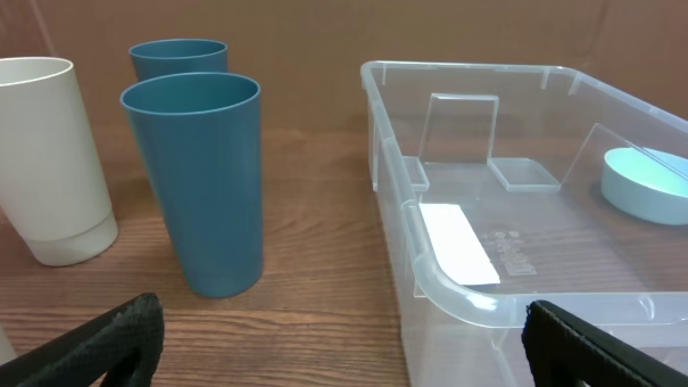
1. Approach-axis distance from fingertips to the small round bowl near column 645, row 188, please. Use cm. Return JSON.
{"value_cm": 23.6}
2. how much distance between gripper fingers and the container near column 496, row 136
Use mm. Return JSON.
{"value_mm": 447}
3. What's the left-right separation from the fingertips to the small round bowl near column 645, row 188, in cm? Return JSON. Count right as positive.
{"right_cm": 27.9}
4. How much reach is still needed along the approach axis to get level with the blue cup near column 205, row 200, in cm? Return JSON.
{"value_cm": 14.6}
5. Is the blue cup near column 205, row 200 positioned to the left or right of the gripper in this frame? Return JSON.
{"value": "left"}
